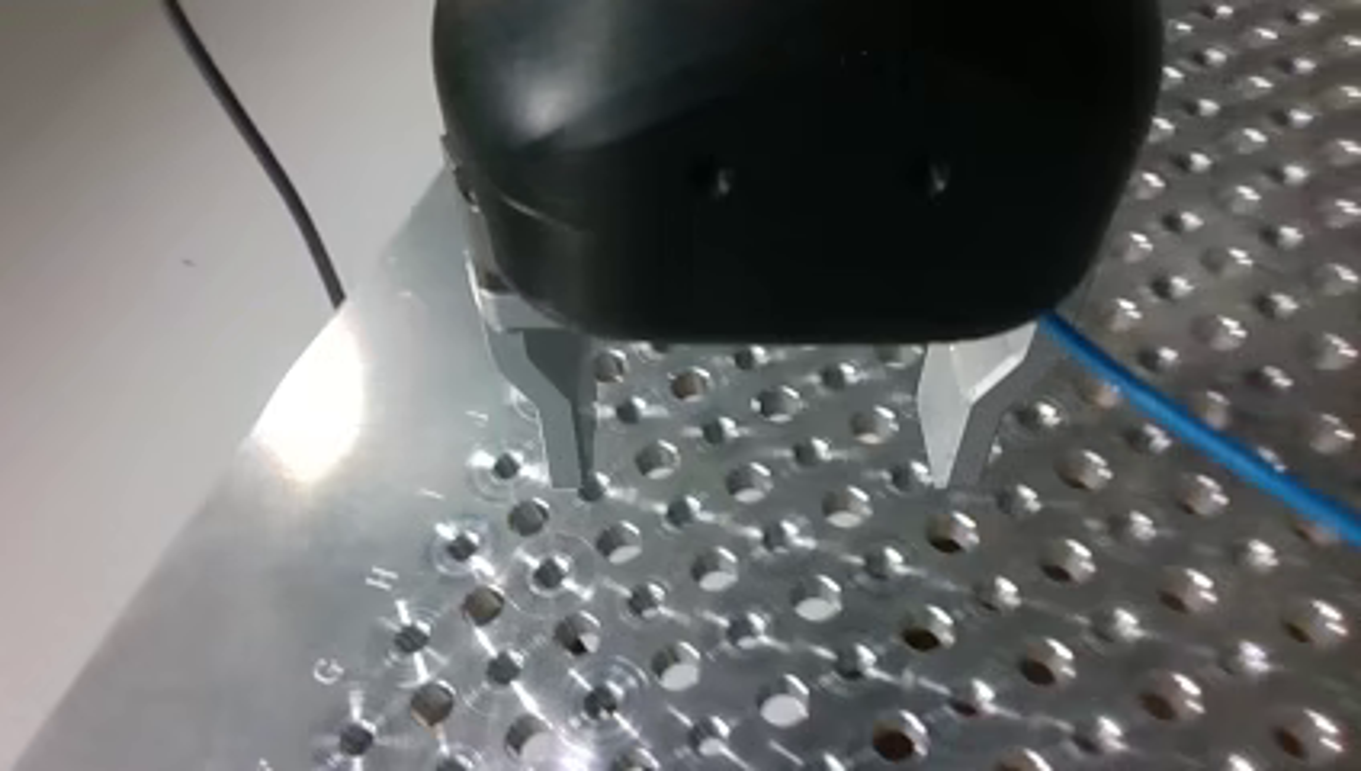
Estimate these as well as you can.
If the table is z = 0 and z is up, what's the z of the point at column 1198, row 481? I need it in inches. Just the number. 0
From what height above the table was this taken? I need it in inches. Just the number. 7
